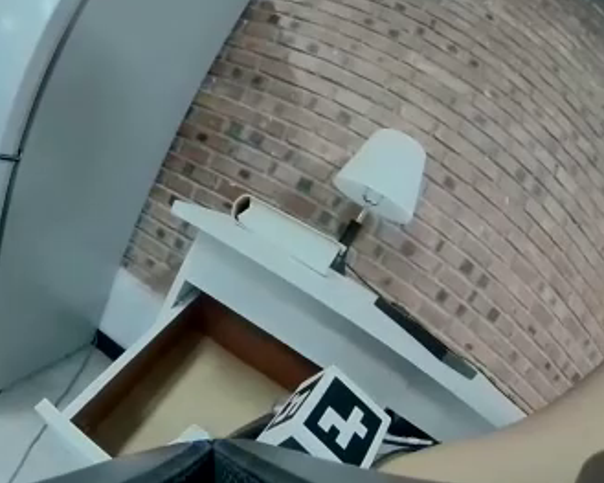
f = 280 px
Query: what depth is the drawer at (173, 379) at
Give it in millimetres. Answer in a sentence.
Result: Along the camera's viewing axis, the drawer at (173, 379) is 341 millimetres out.
Query: How far apart, point to point, are the surface at (347, 81) and the grey cabinet at (55, 120)? Give it in millimetres. Answer in a sentence.
Result: The distance of the surface at (347, 81) from the grey cabinet at (55, 120) is about 799 millimetres.
Query: Any idea how far the drawer at (173, 379) is from the surface at (243, 226)? Give it in millimetres. Answer in a sentence.
Result: Between the drawer at (173, 379) and the surface at (243, 226), the distance is 250 millimetres.
Query: How far apart are the surface at (151, 129) and the surface at (430, 388) in real space, point to point? Give it in millimetres. Answer in a sentence.
Result: From the surface at (151, 129) to the surface at (430, 388) it is 832 millimetres.
